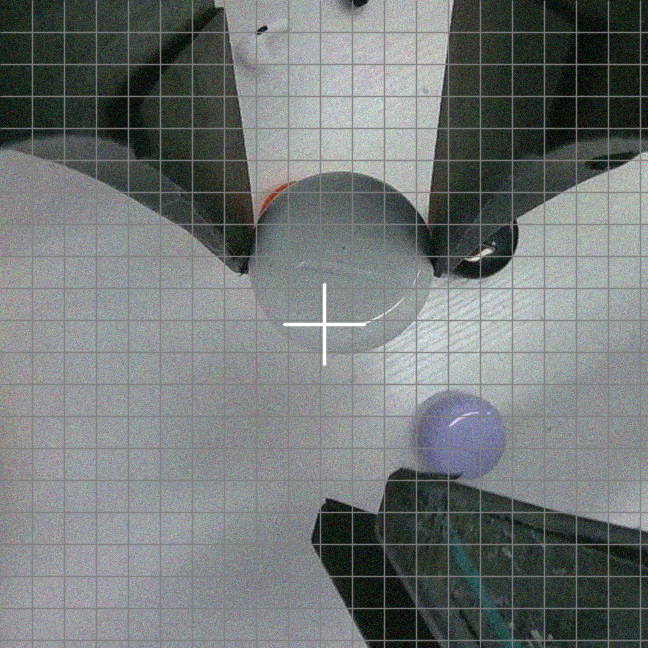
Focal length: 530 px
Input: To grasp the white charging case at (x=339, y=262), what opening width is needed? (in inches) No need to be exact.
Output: 2
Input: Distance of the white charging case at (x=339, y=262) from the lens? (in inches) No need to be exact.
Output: 5
